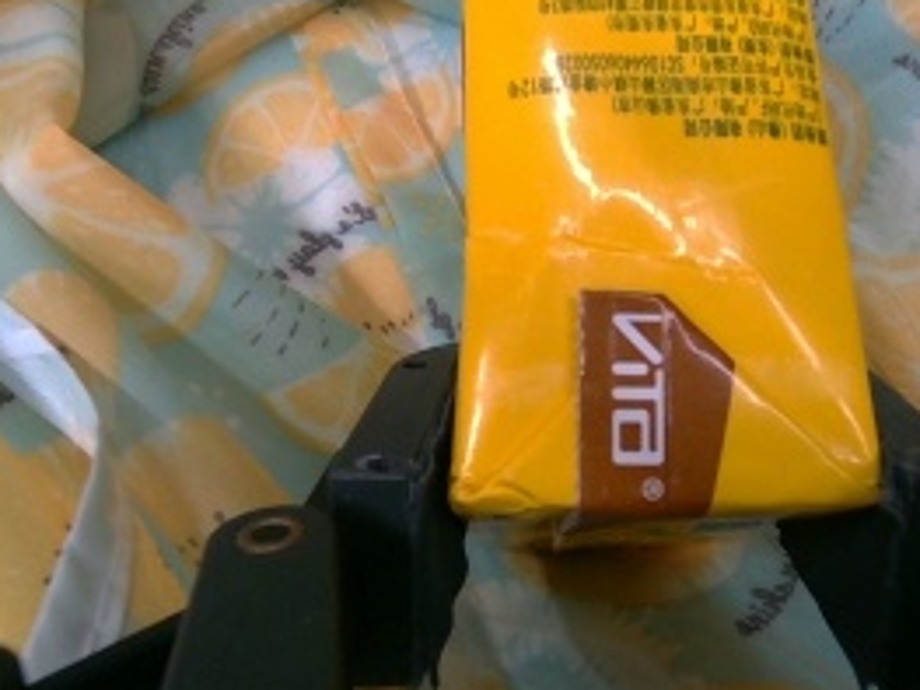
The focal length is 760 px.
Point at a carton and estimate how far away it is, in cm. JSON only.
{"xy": [648, 278], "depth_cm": 7.4}
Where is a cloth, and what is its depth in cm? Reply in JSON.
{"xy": [71, 278], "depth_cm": 9.6}
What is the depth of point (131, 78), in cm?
13.8
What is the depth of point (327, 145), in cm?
14.7
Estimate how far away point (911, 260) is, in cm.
12.9
